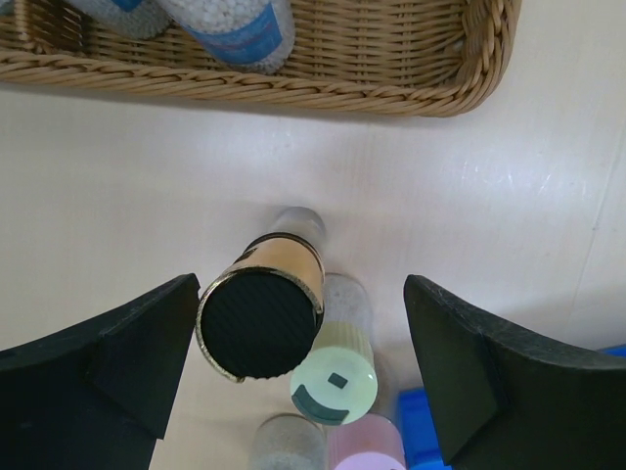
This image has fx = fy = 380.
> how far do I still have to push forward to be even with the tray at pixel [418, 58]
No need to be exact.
That'd be 7 inches.
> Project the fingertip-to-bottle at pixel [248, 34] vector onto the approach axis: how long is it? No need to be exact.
It's 4 inches.
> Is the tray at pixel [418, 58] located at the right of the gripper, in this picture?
Yes.
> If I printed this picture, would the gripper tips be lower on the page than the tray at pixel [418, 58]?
Yes.
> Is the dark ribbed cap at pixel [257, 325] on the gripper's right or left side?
Pretty sure it's left.
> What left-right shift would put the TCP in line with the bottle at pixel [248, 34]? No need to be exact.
1 inch left, approximately.
